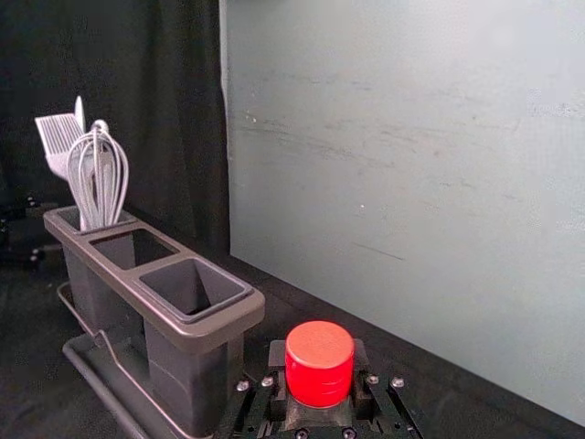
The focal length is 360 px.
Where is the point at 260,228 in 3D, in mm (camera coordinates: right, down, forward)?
(-87, 21, 987)

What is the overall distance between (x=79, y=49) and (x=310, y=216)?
61.0 centimetres

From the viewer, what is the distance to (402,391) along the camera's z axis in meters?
0.13

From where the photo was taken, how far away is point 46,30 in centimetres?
70.0

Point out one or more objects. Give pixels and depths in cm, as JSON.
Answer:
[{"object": "red cap", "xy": [319, 365], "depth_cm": 12.0}]

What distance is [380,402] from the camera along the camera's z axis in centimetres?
12.2

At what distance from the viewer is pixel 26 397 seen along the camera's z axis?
0.33 m

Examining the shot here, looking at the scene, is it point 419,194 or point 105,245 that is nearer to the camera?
point 105,245

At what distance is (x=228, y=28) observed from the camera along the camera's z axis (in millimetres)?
869

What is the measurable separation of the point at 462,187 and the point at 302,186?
35.8 cm

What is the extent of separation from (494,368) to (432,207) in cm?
33.4

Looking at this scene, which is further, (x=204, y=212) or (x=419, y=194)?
(x=204, y=212)

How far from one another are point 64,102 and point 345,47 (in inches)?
23.62

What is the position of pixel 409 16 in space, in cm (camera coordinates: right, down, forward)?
(20.2, -35.2, 61.4)

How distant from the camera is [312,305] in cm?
49.7

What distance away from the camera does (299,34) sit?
0.75 meters

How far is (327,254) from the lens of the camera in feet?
2.85

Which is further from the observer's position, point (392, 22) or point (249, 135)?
point (249, 135)
